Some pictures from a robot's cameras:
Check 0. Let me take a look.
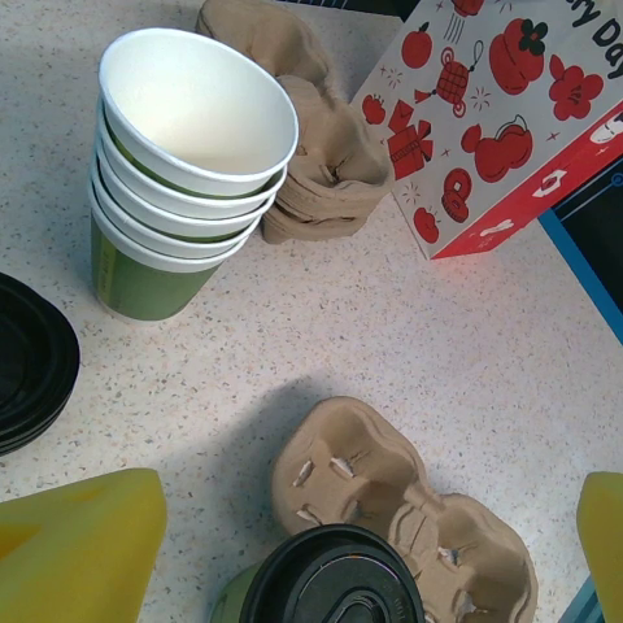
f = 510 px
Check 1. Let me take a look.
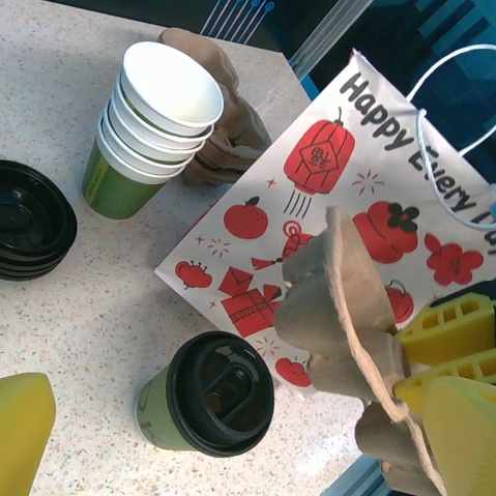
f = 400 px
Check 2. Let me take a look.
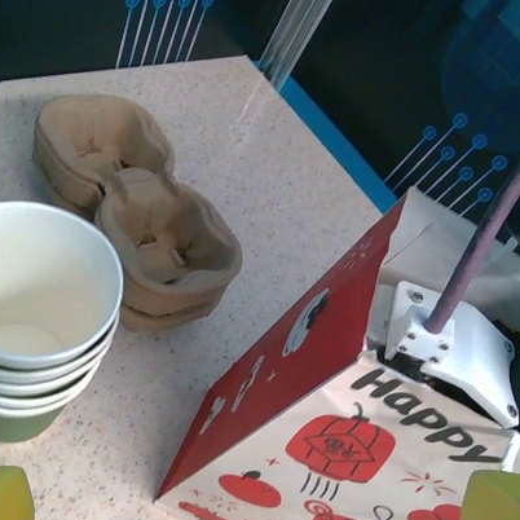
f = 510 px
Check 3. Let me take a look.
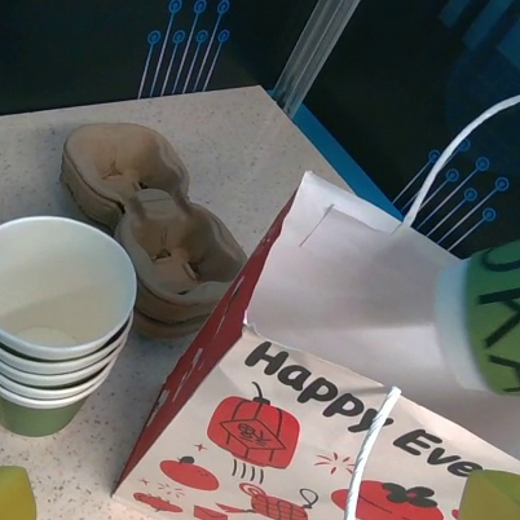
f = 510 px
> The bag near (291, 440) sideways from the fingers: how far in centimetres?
right by 2.1 cm
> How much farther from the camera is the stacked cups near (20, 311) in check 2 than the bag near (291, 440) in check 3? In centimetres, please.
7.4 cm
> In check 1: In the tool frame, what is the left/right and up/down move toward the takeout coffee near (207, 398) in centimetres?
left by 2.0 cm, down by 14.6 cm
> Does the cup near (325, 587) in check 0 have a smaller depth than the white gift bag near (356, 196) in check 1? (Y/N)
Y
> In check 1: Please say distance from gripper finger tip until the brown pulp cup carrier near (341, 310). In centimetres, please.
8.7 cm
